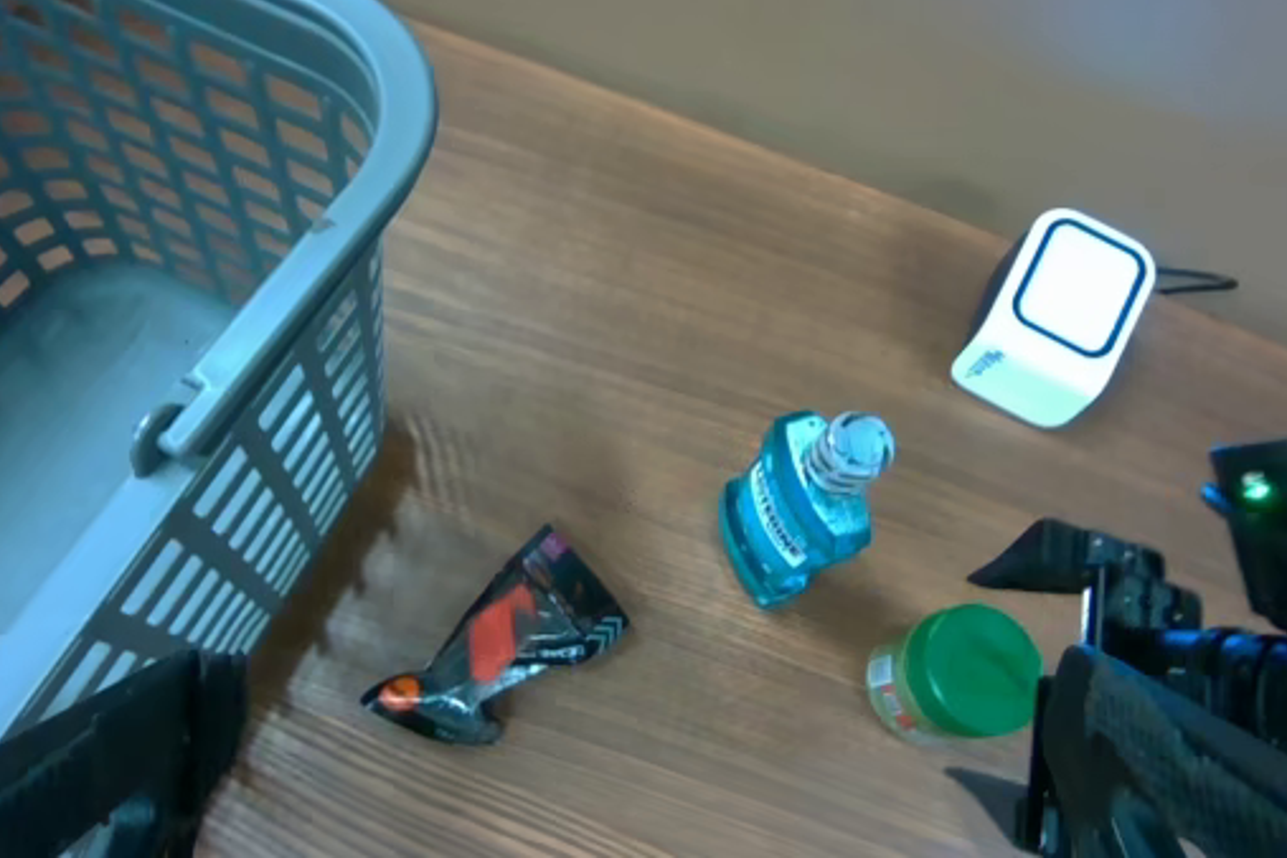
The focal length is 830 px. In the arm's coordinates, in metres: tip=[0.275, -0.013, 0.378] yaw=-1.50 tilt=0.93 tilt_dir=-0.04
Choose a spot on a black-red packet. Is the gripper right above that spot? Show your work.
Black-red packet: pixel (544, 620)
Spot straight below the gripper: (530, 788)
Gap right in the picture ≈ 0.001 m
Gap up in the picture ≈ 0.086 m
Picture right, in the arm's axes = (cos(yaw), sin(yaw)) = (cos(-1.50), sin(-1.50)) = (0.071, -0.997)
Picture up, in the arm's axes = (-sin(yaw), cos(yaw)) = (0.997, 0.071)
Move = gap right × picture right + gap up × picture up = 0.001 × (0.071, -0.997) + 0.086 × (0.997, 0.071) = (0.086, 0.005) m
Goal = tip + move = (0.275, -0.013) + (0.086, 0.005) = (0.361, -0.008) m
Length of the move = √(0.086² + 0.005²) = 0.086 m
Lined up (within 0.02 m)? 0.086 ≥ 0.02, so no
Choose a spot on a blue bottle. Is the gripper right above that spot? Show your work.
Blue bottle: pixel (798, 529)
Spot straight below the gripper: (530, 788)
Gap right in the picture ≈ 0.120 m
Gap up in the picture ≈ 0.115 m
Picture right, in the arm's axes = (cos(yaw), sin(yaw)) = (cos(-1.50), sin(-1.50)) = (0.071, -0.997)
Picture up, in the arm's axes = (-sin(yaw), cos(yaw)) = (0.997, 0.071)
Move = gap right × picture right + gap up × picture up = 0.120 × (0.071, -0.997) + 0.115 × (0.997, 0.071) = (0.123, -0.111) m
Goal = tip + move = (0.275, -0.013) + (0.123, -0.111) = (0.398, -0.124) m
Length of the move = √(0.123² + (-0.111)²) = 0.166 m
Lined up (within 0.02 m)? 0.166 ≥ 0.02, so no
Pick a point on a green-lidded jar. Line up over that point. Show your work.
Green-lidded jar: pixel (955, 676)
Spot straight below the gripper: (530, 788)
Gap right in the picture ≈ 0.209 m
Gap up in the picture ≈ 0.051 m
Picture right, in the arm's axes = (cos(yaw), sin(yaw)) = (cos(-1.50), sin(-1.50)) = (0.071, -0.997)
Picture up, in the arm's axes = (-sin(yaw), cos(yaw)) = (0.997, 0.071)
Move = gap right × picture right + gap up × picture up = 0.209 × (0.071, -0.997) + 0.051 × (0.997, 0.071) = (0.066, -0.205) m
Goal = tip + move = (0.275, -0.013) + (0.066, -0.205) = (0.341, -0.218) m
Length of the move = √(0.066² + (-0.205)²) = 0.215 m
Lined up before the move (within 0.02 m)? 0.215 ≥ 0.02, so no
